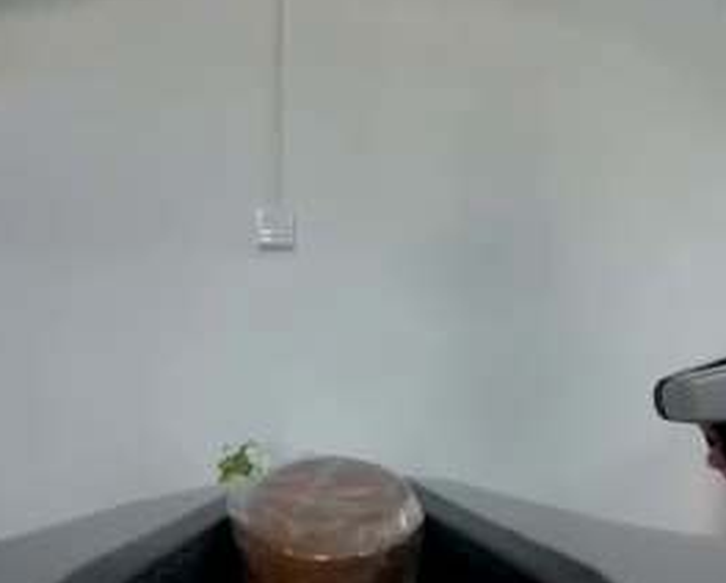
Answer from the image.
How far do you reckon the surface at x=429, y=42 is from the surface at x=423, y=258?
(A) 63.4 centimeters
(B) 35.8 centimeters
(A)
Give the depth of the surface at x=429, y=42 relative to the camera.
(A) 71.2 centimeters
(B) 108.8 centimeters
(B)
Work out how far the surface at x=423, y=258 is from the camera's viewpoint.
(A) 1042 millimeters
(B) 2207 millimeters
(A)
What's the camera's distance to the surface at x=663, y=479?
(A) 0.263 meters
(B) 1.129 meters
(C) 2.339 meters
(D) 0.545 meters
(B)
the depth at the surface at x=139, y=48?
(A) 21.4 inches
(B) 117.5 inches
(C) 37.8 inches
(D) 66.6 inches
(C)
